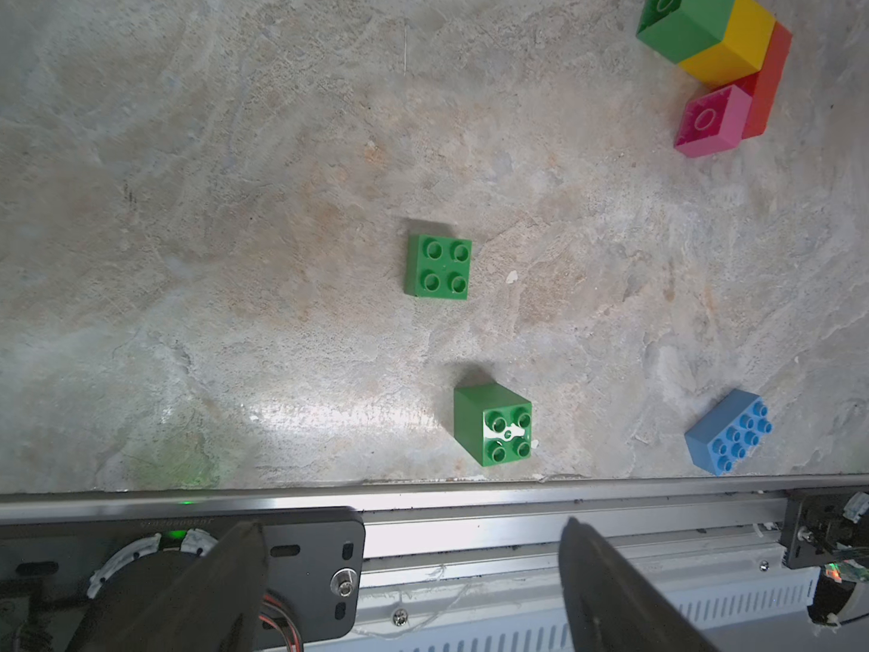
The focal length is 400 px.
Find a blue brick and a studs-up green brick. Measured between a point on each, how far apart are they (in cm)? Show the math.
Blue brick: pixel (723, 439), depth ≈ 30.8 cm
Studs-up green brick: pixel (492, 411), depth ≈ 21.8 cm
Difference in the image plane ≈ 20.1 cm
Depth difference = 30.8 − 21.8 = 9.0 cm
Distance = √(difference in the image plane² + depth difference²) = √(20.1² + 9.0²) = 22.0 cm
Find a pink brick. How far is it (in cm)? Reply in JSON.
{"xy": [714, 116], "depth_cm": 26.0}
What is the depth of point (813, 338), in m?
0.35
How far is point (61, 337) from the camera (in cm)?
18.2
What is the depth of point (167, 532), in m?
0.19
